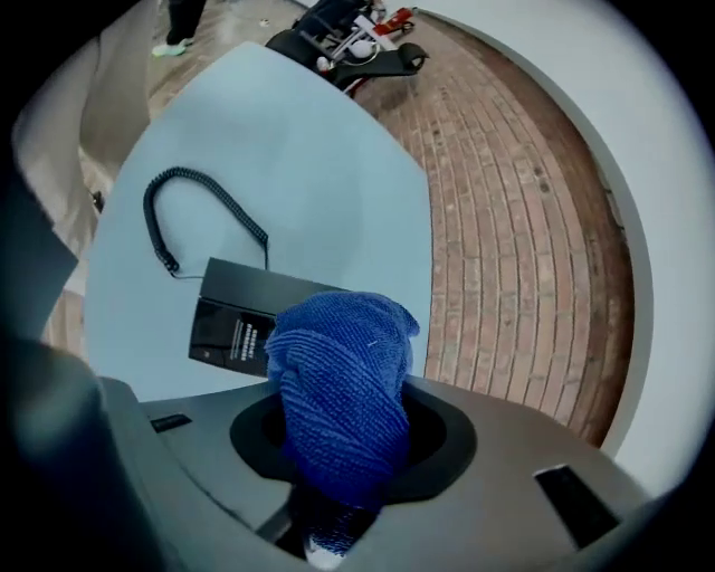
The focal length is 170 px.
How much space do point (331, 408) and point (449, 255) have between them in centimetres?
63.7

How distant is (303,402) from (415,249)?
0.526 m

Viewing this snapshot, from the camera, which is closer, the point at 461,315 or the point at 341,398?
the point at 341,398

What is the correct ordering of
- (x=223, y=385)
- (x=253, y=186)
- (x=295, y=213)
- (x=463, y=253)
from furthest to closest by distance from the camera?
(x=463, y=253)
(x=295, y=213)
(x=253, y=186)
(x=223, y=385)

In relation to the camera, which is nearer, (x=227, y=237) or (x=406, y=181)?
(x=227, y=237)

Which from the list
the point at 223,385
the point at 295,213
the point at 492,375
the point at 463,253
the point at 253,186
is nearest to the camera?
the point at 223,385

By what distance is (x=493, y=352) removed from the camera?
16.73 inches

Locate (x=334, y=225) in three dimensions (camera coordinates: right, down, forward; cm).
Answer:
(-4.5, -11.2, 30.3)

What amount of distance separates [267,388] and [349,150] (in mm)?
448

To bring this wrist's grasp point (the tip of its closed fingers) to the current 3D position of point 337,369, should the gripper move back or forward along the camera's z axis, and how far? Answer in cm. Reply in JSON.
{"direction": "back", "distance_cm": 3.7}

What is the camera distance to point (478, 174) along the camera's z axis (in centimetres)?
50.1

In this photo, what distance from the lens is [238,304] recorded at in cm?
15.9

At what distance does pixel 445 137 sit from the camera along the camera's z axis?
0.602m

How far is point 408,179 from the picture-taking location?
0.521 m

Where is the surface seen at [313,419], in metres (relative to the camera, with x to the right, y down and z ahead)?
(-0.020, 0.059, 0.061)

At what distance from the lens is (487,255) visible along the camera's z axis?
477 millimetres

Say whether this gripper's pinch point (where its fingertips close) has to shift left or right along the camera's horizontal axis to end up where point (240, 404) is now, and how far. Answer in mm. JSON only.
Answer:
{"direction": "left", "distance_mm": 44}

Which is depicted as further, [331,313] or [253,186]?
[253,186]

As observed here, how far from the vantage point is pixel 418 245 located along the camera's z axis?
21.13 inches

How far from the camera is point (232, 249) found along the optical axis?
18.8 centimetres

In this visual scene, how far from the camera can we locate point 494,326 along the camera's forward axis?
1.432ft

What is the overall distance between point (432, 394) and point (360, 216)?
34.9 centimetres

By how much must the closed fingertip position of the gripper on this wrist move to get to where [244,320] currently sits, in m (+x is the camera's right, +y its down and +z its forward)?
(-0.116, -0.015, 0.052)

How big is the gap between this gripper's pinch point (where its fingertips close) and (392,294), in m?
0.334

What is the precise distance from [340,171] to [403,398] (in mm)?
384

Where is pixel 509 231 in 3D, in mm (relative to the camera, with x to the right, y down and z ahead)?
(491, -173, 426)
